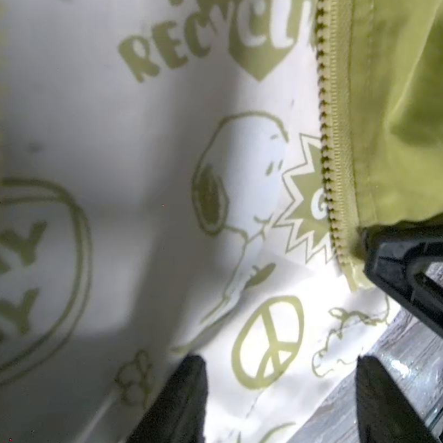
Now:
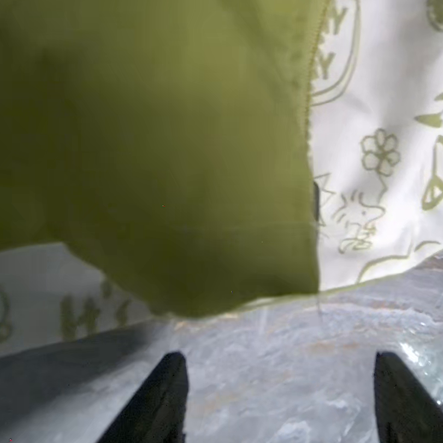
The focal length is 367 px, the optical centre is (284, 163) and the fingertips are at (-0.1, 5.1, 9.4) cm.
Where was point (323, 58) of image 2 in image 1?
[11, 306]
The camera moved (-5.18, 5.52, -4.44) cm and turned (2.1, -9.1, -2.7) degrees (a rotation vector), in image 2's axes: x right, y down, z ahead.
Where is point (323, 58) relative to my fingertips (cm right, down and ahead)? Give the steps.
In image 1: (11, 306)
Lens distortion: small
Corrected for the turn = (11, 306) rotated by (-2.1, 9.1, 2.7) degrees = (84, 296)
Disparity in x = 84 - 323 = -239 px
Pixels from centre = 84 - 284 = -200 px
Depth = (focal length * move right - pixels from centre * move ahead) / disparity = (367 * (-5.18) - (-200) * (-4.44)) / (-239) = (-1901.06 - 888) / (-239) = -2789.06 / (-239) = 11.7 cm
Right of the camera ~ 1.2 cm
Down from the camera ~ -3.1 cm
From the fingertips = (right, down, depth) - fingertips = (1.2, -3.1, 11.7) - (-0.1, 5.1, 9.4) = (1.3, -8.2, 2.3) cm
Between the fingers? no
